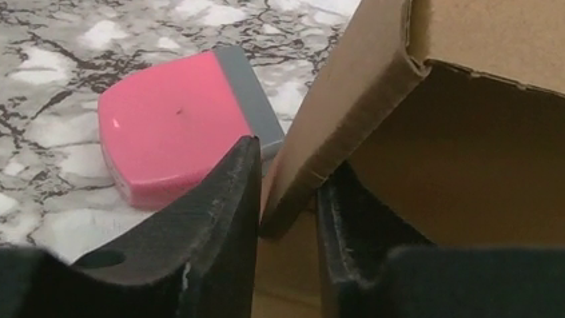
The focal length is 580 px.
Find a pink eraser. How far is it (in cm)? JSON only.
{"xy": [176, 112], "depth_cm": 17.9}
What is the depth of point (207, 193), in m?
0.103
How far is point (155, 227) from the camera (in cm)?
8.8
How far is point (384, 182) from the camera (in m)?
0.172
